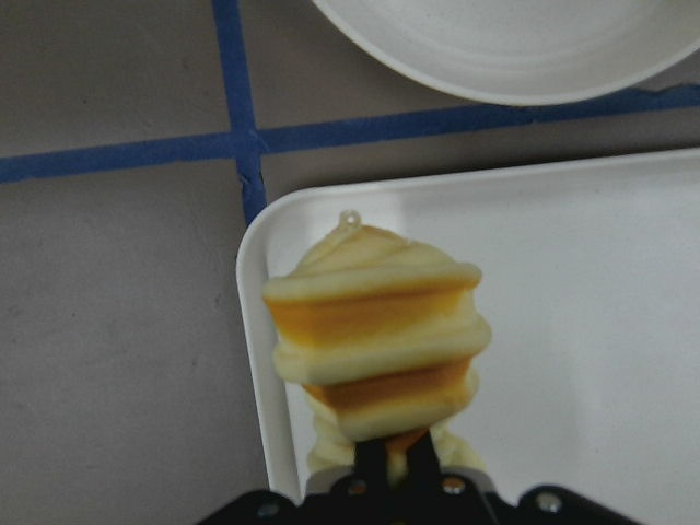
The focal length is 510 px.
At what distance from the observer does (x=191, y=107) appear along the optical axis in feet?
0.665

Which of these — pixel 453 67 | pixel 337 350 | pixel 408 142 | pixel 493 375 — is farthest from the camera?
pixel 493 375

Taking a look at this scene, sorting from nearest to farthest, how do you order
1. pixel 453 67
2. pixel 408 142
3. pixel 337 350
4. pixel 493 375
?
pixel 337 350, pixel 453 67, pixel 408 142, pixel 493 375

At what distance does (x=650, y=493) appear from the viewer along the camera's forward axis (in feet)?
0.791

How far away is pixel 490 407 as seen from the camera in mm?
231

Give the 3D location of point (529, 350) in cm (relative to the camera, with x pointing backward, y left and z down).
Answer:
(-22.5, -7.9, 3.9)

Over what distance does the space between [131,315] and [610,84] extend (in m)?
0.209

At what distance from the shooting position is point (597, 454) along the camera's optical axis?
0.236 meters

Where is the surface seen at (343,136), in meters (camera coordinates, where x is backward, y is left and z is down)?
(-0.205, 0.003, -0.051)

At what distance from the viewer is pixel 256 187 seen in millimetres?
210

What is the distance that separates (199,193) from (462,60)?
0.116 m

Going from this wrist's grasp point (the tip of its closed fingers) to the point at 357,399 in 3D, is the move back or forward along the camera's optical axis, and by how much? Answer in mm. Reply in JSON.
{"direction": "back", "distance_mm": 28}

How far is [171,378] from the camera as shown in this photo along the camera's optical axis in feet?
0.752

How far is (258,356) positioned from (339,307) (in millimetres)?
96

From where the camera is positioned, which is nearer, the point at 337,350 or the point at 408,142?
the point at 337,350

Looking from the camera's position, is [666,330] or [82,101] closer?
[82,101]

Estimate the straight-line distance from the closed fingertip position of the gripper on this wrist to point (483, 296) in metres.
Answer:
0.086

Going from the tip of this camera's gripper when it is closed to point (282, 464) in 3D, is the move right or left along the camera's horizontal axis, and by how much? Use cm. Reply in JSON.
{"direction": "left", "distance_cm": 4.3}

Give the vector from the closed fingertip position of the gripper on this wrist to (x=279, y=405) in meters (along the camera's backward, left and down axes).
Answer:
(-0.066, 0.044, 0.006)

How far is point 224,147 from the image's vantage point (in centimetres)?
20.6

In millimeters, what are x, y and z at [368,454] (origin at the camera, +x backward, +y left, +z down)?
(-131, -4, 49)

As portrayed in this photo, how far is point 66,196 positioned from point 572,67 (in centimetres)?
20.6

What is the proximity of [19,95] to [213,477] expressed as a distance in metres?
0.185

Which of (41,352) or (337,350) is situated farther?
(41,352)

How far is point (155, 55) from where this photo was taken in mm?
198

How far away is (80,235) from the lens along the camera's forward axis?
21.4 centimetres

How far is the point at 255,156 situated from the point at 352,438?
0.401 feet
